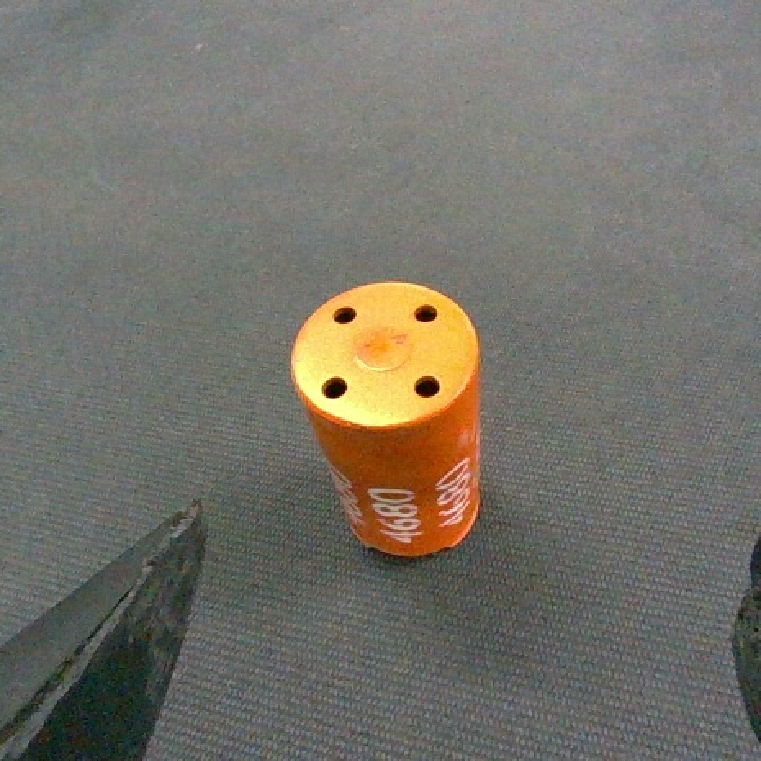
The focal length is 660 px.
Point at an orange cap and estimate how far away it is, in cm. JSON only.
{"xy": [390, 414], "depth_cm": 15.1}
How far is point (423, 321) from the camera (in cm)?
17.0
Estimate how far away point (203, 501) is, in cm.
23.2
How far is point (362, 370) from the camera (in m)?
0.159
